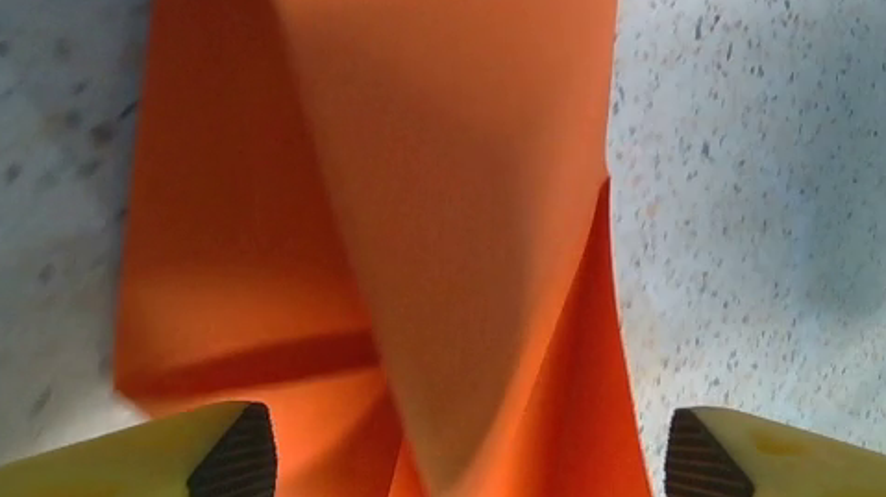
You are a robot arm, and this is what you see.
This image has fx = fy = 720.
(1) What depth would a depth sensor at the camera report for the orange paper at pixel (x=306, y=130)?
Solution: roughly 12 cm
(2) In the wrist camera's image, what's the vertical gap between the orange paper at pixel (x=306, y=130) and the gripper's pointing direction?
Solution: 3 cm up
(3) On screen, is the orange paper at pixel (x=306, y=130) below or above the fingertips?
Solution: above
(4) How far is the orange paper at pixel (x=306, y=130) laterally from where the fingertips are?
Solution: 3 cm left
